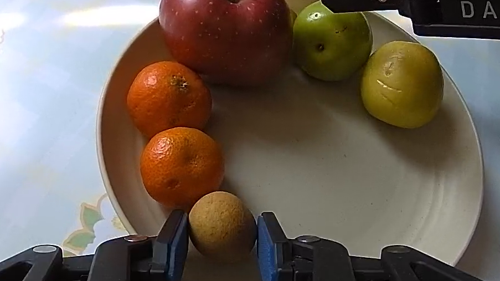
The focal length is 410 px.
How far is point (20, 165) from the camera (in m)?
0.192
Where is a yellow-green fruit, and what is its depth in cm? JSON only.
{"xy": [401, 86], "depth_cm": 18.9}
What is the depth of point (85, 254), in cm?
17.2
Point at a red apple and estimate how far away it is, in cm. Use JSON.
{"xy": [226, 23], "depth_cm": 18.1}
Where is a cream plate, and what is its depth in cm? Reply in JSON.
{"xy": [305, 156], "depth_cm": 20.7}
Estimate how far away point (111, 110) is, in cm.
18.5
